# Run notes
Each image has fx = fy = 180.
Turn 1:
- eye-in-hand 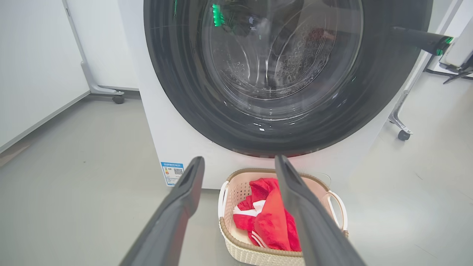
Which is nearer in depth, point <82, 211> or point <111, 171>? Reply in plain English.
Going with point <82, 211>.
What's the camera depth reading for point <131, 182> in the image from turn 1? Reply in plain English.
About 547 mm.
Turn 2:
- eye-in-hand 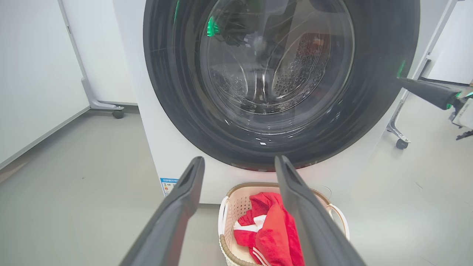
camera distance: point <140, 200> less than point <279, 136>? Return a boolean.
False
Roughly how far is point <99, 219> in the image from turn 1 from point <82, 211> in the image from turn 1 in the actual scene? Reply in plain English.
Around 54 mm, point to point.
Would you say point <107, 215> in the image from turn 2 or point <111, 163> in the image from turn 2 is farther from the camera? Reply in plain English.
Point <111, 163> in the image from turn 2 is further.
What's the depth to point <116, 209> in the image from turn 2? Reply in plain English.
Depth: 503 mm.
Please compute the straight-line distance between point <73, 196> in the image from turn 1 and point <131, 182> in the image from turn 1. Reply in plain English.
Approximately 145 mm.
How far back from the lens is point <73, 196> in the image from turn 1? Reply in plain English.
Estimated at 475 mm.
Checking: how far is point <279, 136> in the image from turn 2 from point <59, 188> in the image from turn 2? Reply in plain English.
It comes to 654 mm.
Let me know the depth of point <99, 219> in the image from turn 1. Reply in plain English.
Close to 451 mm.
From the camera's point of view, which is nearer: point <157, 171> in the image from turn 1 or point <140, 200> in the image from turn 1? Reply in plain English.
The closer one is point <140, 200> in the image from turn 1.
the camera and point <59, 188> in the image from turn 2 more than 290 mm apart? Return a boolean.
True
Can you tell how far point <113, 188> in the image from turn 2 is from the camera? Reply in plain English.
It's roughly 552 mm from the lens.
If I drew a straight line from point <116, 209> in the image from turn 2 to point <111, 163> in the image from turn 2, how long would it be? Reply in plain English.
192 mm
